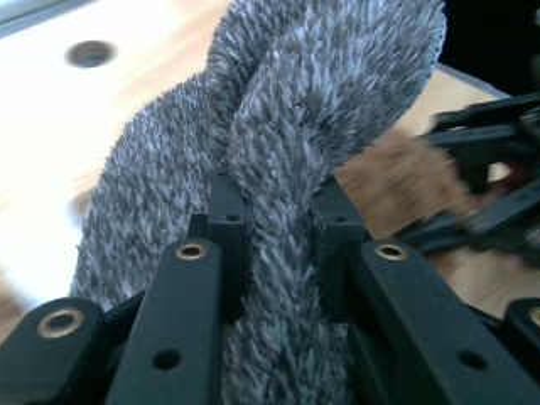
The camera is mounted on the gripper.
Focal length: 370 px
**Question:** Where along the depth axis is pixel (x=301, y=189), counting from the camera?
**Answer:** Approximately 0.092m.

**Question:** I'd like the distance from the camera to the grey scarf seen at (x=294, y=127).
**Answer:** Its depth is about 0.094m.

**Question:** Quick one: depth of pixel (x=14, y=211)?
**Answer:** 0.256m.

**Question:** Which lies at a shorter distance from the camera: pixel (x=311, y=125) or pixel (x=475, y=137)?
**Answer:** Pixel (x=311, y=125) is nearer the lens.

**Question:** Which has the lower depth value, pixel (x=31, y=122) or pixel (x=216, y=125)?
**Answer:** Looks like pixel (x=216, y=125).

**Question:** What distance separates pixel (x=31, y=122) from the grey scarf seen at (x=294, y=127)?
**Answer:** They're about 0.310m apart.

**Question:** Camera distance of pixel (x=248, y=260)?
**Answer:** Roughly 0.086m from the viewpoint.

